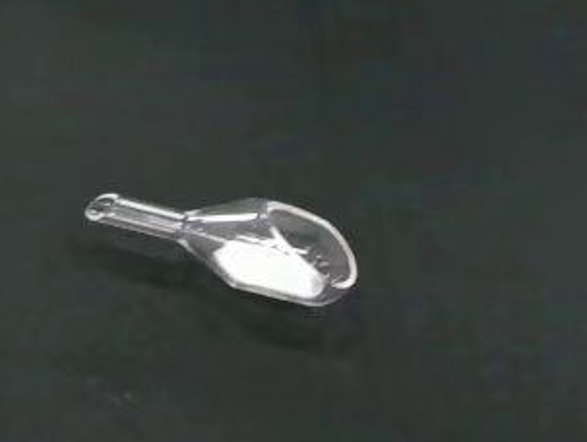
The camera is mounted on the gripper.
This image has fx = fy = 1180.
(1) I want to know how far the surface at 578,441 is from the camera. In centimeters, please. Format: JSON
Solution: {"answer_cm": 47.6}
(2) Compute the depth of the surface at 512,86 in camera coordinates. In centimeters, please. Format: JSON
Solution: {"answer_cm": 62.4}
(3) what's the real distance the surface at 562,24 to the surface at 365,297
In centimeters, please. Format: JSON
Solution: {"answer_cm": 28.2}
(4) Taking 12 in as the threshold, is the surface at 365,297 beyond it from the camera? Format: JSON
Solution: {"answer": true}
